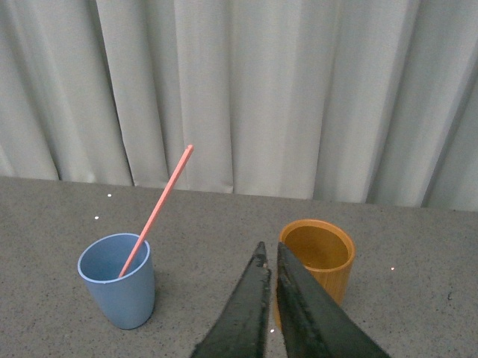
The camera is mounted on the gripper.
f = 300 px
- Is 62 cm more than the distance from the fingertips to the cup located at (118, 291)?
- Yes.
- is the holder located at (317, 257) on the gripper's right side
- Yes.
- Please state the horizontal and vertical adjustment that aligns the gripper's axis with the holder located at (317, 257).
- 9.0 cm right, 20.0 cm down.
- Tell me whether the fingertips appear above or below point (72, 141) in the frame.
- Below.
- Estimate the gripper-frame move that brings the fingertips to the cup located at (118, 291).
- 14.1 cm left, 19.6 cm down, 14.4 cm forward.
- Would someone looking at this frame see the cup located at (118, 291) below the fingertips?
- Yes.
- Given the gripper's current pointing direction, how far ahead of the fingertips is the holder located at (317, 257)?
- 20.1 cm forward.
